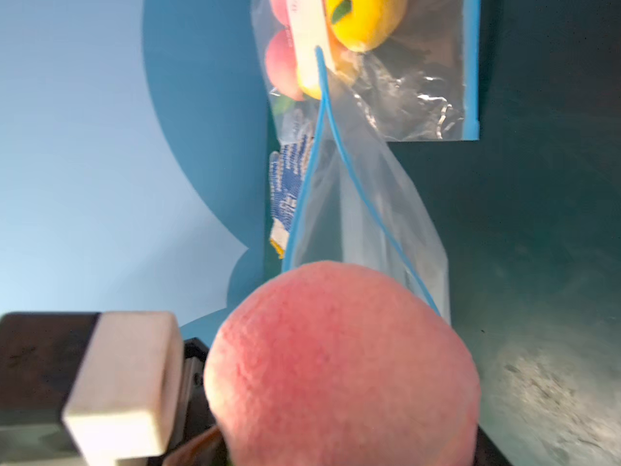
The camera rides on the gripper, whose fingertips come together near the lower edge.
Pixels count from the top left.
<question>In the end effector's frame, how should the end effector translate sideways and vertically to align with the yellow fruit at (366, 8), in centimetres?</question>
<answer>To line the gripper up with the yellow fruit at (366, 8) in its own frame, it should move 2.7 centimetres to the right and 14.3 centimetres up.</answer>
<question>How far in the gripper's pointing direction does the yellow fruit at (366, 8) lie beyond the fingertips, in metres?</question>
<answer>Around 0.291 metres to go.</answer>
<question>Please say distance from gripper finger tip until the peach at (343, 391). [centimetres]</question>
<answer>approx 3.4 centimetres</answer>
